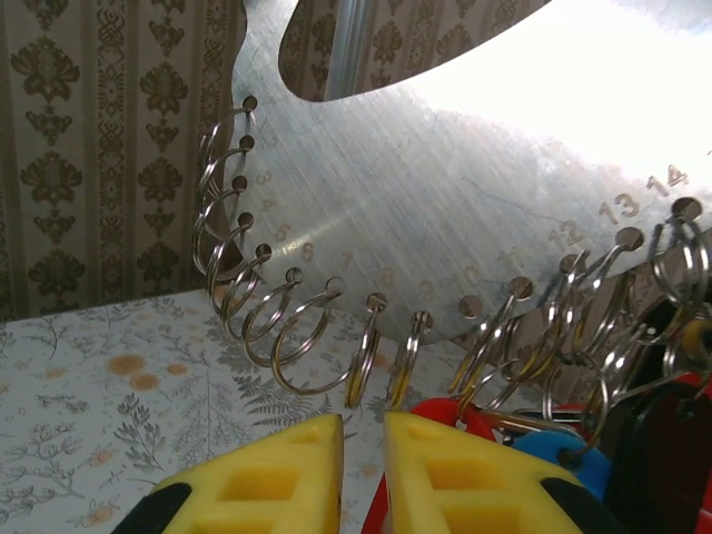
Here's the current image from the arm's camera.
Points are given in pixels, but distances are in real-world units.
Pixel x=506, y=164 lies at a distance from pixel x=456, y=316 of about 3.1 cm.
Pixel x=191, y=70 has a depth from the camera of 64.0 cm.
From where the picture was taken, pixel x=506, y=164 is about 8.2 cm away.
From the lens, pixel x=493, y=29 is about 62.5 cm away.
